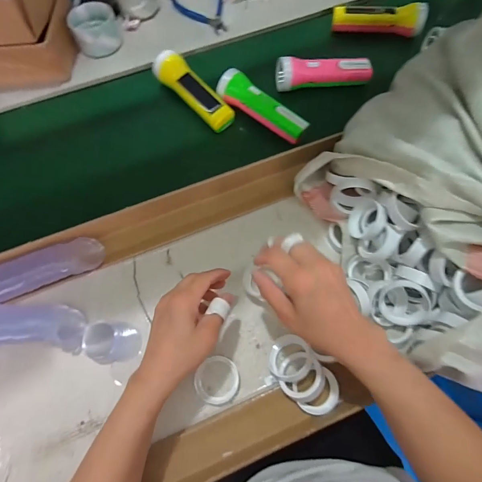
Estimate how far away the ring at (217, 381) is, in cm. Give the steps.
Edges: (216, 355), (216, 406)
Physical size: about 6.4 cm
Size in pixels = 406 - 355 = 51 px
Focal length: about 310 px
Depth = focal length * physical size / size in pixels = 310 * 6.4 / 51 = 38.9 cm
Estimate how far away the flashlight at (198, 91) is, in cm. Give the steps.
Edges: (157, 55), (229, 126)
Physical size: about 17.2 cm
Size in pixels = sqrt((229 - 157)^2 + (126 - 55)^2) = 101 px
Depth = focal length * physical size / size in pixels = 310 * 17.2 / 101 = 52.8 cm
